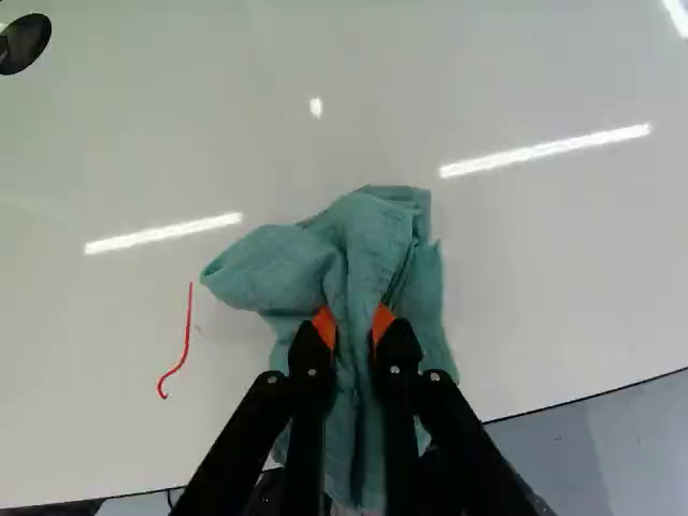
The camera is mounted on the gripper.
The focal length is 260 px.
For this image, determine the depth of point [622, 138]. 8 inches
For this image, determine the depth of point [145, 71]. 10 inches
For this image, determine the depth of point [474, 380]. 8 inches
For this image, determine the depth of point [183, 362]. 8 inches
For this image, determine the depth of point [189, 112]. 10 inches
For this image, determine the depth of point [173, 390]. 8 inches
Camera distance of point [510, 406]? 7 inches
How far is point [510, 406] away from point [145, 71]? 18 inches
